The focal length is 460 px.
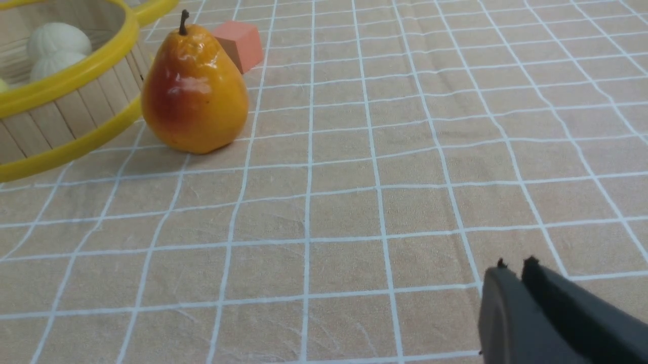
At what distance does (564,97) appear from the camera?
14.56 inches

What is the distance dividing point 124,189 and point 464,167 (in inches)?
9.87

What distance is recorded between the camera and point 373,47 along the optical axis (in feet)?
1.539

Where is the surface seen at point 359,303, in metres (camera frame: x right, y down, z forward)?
(0.014, 0.063, 0.255)

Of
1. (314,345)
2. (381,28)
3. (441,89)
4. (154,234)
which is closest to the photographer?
(314,345)

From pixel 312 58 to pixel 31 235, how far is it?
0.291 meters

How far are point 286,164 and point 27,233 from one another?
186 millimetres

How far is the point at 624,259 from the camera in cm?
25.7

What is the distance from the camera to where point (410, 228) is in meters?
0.289

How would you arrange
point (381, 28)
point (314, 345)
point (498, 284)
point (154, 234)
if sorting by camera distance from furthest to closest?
point (381, 28) → point (154, 234) → point (314, 345) → point (498, 284)

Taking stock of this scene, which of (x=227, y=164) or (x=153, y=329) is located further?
(x=227, y=164)

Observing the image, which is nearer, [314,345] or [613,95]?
[314,345]

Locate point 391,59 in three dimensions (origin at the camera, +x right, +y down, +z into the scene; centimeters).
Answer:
(5.6, -12.7, 44.6)

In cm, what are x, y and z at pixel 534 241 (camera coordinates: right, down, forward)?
(11.8, 3.0, 27.2)

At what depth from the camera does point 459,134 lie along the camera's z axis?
1.155 ft

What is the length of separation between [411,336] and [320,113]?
0.711ft

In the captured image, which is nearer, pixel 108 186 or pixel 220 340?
pixel 220 340

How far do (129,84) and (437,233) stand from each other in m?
0.294

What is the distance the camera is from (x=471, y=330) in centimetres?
23.6

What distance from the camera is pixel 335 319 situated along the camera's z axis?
0.249 m

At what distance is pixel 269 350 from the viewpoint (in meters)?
0.240

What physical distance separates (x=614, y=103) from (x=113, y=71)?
1.313 feet

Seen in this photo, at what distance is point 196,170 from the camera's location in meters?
0.355
